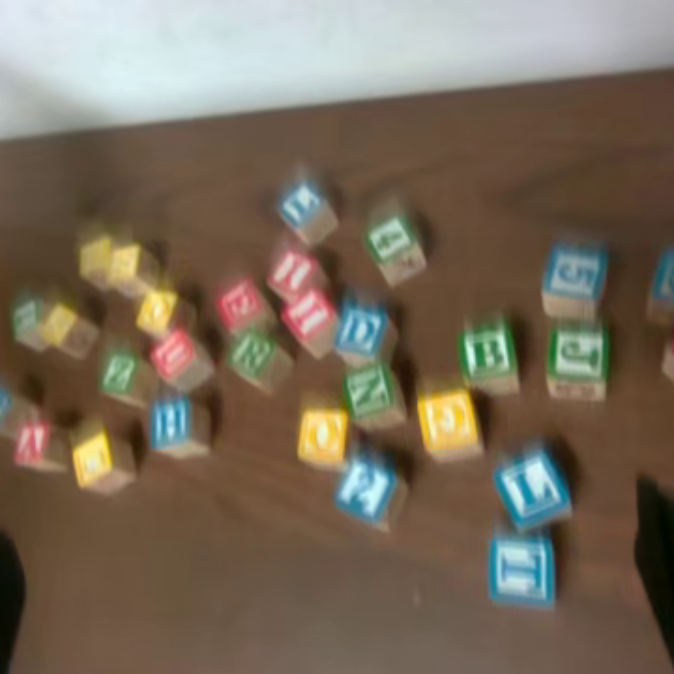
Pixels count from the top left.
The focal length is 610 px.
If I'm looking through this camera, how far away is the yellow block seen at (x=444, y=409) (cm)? 34.6 cm
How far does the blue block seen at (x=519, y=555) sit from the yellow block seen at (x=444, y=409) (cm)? 8.6 cm
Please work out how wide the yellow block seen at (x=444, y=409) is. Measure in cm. 2.9 cm
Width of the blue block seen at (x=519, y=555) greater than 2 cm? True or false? true
